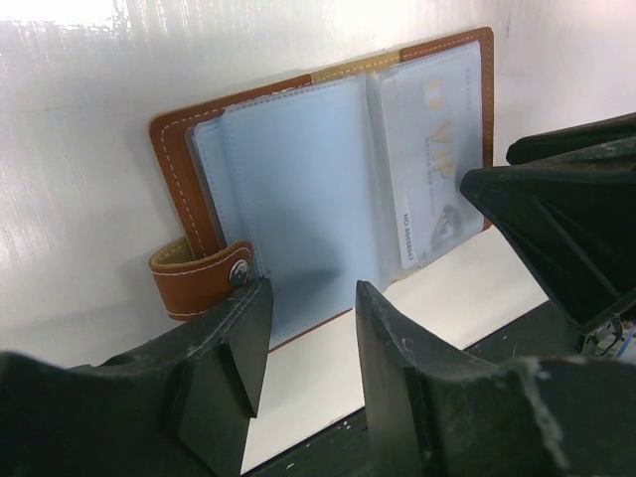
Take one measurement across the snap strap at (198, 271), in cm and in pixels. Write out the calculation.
Actual span ≈ 3.2 cm
Endpoints: (159, 291), (251, 245)
Span in pixels = √((251 − 159)² + (291 − 245)²) = 103 px
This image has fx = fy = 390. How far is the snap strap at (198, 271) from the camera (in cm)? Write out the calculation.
Depth = focal length × actual span ÷ span in pixels = 390 × 3.2 ÷ 103 = 12.1 cm
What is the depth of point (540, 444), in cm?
3.0
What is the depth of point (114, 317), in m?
0.129
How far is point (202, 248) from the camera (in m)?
0.132
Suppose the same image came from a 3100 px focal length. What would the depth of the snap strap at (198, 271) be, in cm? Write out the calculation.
Depth = focal length × actual span ÷ span in pixels = 3100 × 3.2 ÷ 103 = 96.3 cm
